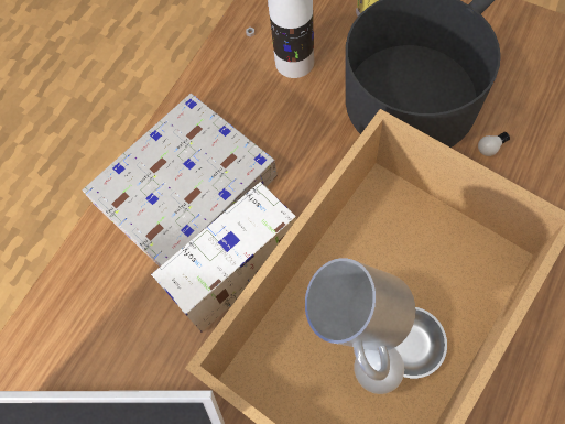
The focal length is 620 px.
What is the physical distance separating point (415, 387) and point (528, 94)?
1.490ft

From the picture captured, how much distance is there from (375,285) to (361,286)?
104 millimetres

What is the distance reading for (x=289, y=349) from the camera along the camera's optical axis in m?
0.77

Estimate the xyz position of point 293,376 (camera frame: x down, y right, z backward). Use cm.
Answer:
(19.8, 1.4, -75.4)

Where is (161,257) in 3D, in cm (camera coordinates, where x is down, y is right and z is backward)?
(5.6, -15.1, -77.3)

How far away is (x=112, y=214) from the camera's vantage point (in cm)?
79.9

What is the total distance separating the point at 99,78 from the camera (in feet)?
5.68

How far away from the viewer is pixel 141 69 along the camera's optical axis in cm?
173.5

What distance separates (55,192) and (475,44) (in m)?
1.16

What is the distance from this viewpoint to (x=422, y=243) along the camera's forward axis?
80.7cm

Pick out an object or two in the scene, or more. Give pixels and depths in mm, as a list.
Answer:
- box [178,178]: 813 mm
- mug [350,306]: 722 mm

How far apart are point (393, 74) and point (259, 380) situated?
18.86 inches

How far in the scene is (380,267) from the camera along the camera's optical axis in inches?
31.45

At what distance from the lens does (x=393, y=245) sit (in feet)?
2.65

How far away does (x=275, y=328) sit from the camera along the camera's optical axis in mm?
777
